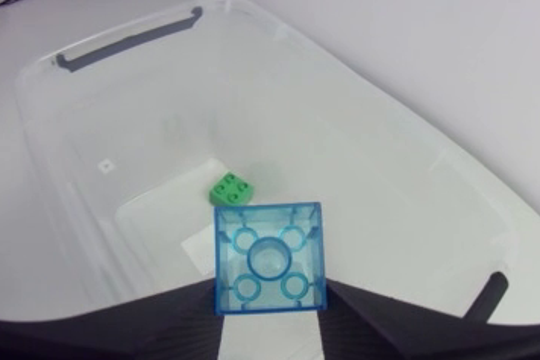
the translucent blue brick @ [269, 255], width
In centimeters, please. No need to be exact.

3 cm, roughly.

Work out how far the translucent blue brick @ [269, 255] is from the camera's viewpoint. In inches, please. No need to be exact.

Roughly 4 in.

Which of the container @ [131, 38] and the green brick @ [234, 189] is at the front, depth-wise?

Should be the container.

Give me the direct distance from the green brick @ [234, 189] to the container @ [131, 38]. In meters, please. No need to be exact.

roughly 0.17 m

